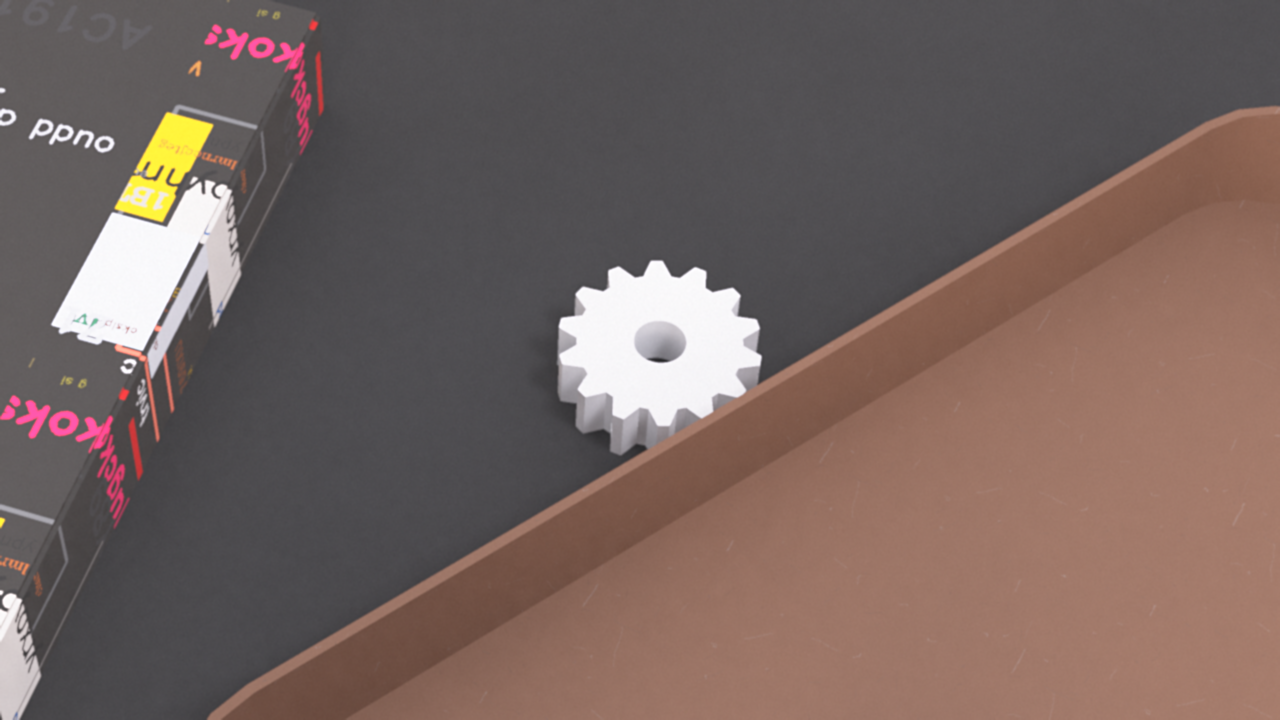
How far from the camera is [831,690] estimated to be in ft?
1.696

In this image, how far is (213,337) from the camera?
0.562m

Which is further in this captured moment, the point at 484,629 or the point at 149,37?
the point at 149,37

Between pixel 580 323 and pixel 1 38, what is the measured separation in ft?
0.443

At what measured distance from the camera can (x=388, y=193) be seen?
1.924ft

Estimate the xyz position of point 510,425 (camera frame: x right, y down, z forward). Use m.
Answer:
(-0.026, 0.013, 0.553)

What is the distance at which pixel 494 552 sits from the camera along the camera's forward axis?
1.636ft

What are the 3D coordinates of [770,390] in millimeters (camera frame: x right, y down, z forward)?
(25, 6, 523)

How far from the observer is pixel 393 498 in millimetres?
541

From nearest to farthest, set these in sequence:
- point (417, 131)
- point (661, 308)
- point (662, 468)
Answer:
point (662, 468)
point (661, 308)
point (417, 131)

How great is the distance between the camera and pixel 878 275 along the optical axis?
580mm

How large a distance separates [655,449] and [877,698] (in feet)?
0.206

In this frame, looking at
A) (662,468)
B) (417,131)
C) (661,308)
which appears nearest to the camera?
(662,468)

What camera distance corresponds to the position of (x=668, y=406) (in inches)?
21.33

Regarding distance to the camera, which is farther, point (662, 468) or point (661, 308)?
point (661, 308)

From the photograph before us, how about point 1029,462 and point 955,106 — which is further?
point 955,106

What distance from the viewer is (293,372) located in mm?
558

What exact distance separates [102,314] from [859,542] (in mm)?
153

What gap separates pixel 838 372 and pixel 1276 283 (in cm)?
10.7

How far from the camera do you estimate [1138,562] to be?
0.538 meters

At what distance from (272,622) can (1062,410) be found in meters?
0.165

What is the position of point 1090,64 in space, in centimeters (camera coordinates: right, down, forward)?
(10.2, -6.7, 61.9)

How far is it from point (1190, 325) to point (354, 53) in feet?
0.629
